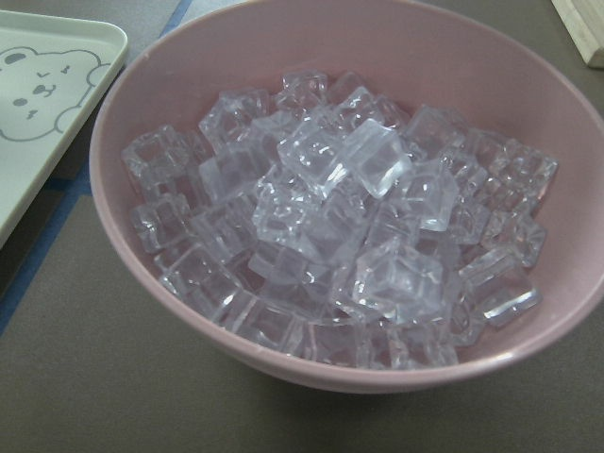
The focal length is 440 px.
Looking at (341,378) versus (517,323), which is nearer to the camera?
(341,378)

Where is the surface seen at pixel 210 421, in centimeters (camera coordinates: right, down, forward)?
(-4.0, 8.5, 19.4)

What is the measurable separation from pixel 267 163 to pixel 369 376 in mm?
109

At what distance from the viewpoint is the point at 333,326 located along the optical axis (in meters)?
0.155

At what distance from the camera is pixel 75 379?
202mm

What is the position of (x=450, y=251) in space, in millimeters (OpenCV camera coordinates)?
(63, 10, 188)

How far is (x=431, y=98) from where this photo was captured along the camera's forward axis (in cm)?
24.4

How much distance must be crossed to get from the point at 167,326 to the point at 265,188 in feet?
0.296

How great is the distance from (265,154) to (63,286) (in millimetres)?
129

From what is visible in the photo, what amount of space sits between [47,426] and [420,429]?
0.164 metres

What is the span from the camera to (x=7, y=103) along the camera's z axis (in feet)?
1.008

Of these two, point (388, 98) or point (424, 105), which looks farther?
point (388, 98)

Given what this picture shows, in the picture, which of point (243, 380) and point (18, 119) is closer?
point (243, 380)

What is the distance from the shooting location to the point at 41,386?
19.9cm

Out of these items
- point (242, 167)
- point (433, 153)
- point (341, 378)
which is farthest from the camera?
point (433, 153)

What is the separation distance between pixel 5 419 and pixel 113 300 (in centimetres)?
6.7

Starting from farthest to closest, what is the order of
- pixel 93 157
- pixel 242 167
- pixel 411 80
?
pixel 411 80
pixel 242 167
pixel 93 157

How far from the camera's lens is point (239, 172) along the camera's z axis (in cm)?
19.3

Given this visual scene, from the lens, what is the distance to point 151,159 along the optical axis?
17.6 centimetres

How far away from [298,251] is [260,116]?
8.3cm

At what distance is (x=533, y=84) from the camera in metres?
0.204

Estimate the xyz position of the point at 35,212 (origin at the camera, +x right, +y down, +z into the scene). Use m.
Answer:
(-0.155, -0.009, 0.255)

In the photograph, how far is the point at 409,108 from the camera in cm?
25.1
